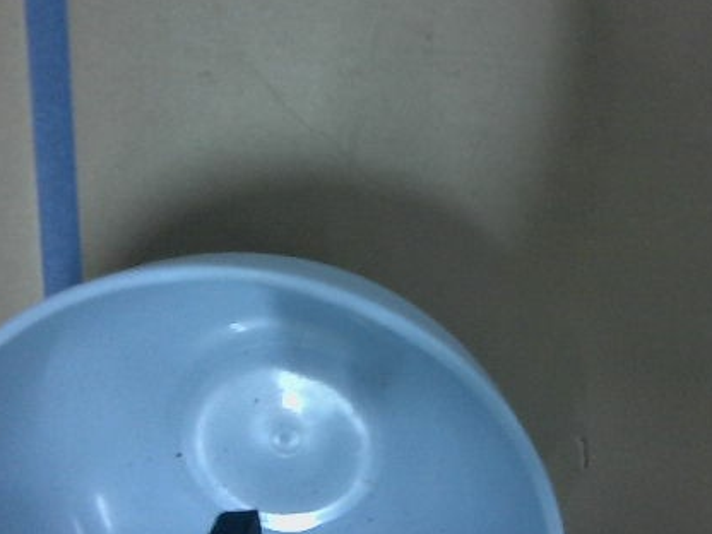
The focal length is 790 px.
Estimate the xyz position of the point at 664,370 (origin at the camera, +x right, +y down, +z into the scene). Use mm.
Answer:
(80, 27, 199)

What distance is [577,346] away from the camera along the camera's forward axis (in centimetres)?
19.9

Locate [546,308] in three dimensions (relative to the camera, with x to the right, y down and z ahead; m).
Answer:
(0.048, 0.011, 0.196)

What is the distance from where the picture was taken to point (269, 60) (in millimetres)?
181

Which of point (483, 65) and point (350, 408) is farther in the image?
point (350, 408)

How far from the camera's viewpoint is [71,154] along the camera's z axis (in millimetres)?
196

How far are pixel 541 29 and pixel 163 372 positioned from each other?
0.122 m

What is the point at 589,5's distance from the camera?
170 mm

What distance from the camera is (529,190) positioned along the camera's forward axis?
0.610 ft

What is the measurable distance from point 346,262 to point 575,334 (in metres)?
0.061

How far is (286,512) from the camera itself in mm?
216

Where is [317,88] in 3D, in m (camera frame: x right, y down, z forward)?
(-0.009, -0.041, 0.182)

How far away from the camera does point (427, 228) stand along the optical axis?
0.628 feet

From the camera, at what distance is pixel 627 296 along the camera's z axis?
0.193 metres

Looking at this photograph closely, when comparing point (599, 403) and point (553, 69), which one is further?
point (599, 403)

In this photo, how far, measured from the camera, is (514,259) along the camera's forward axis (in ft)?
0.631

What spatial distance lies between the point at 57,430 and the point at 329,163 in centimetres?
9.0

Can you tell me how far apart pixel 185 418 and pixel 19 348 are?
46 mm

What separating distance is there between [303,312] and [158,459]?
55 mm

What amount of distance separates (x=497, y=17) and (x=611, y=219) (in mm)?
56
